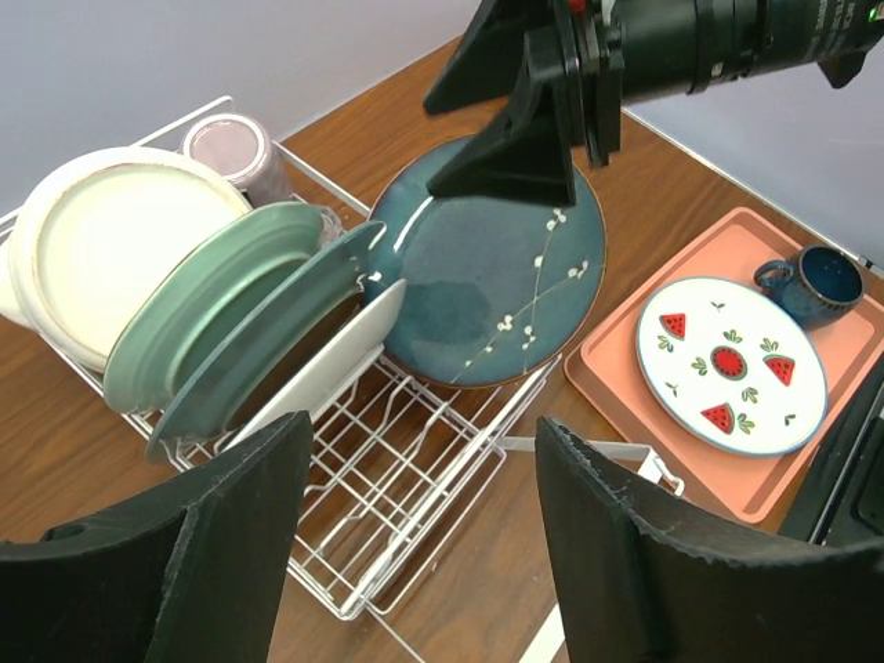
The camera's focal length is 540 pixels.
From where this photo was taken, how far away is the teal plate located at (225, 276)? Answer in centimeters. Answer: 32.0 cm
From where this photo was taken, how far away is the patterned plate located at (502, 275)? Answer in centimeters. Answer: 44.5 cm
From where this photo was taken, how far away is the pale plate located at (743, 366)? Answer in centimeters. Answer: 56.7 cm
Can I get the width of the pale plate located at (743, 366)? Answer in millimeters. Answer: 204 mm
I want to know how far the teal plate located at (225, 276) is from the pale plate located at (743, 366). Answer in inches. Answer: 20.2 in
